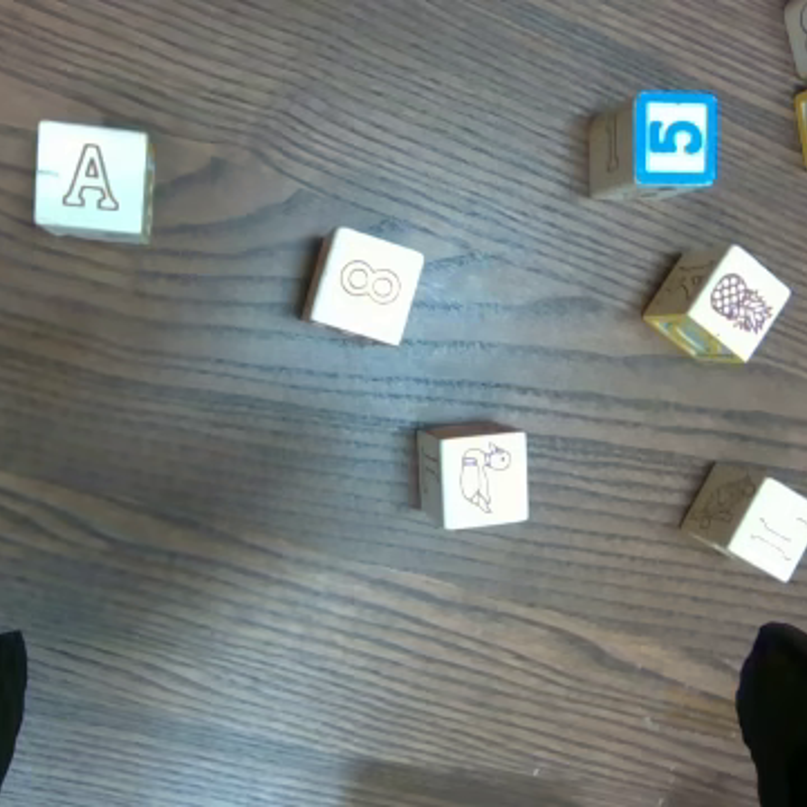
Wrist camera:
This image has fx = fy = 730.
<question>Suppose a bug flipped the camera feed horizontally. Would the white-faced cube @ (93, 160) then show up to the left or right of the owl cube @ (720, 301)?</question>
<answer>right</answer>
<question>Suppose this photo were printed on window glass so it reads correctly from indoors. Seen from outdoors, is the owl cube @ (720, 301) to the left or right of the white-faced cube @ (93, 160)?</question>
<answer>left</answer>
